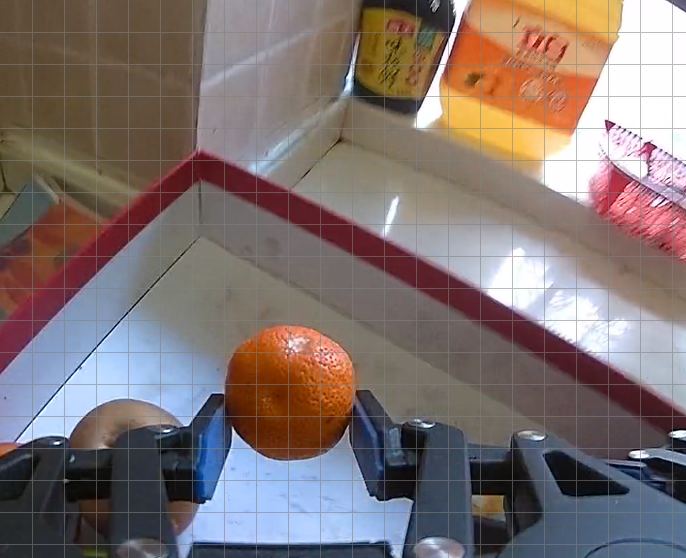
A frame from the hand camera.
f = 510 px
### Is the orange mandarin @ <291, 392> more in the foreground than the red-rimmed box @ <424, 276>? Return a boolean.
True

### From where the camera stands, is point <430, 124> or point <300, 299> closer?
Point <300, 299>.

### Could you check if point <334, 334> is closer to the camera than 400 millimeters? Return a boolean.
True

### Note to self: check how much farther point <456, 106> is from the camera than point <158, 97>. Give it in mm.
201 millimeters.

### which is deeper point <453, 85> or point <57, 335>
Point <453, 85>.

